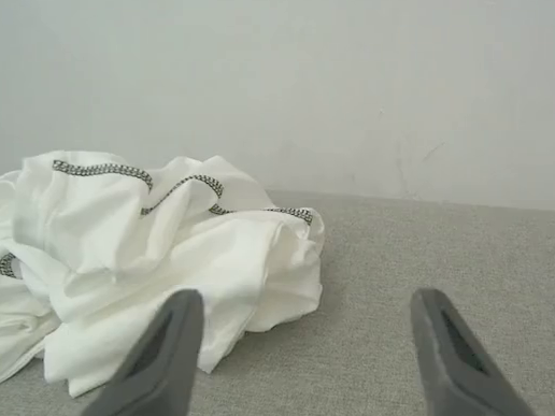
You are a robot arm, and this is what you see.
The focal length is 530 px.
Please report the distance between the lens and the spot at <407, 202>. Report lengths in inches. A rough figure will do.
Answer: 19 inches
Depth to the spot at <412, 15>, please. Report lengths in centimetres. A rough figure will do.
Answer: 58 centimetres
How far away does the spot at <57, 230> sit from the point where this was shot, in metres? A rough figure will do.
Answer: 0.27 metres
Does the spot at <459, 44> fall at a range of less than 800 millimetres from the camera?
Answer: yes
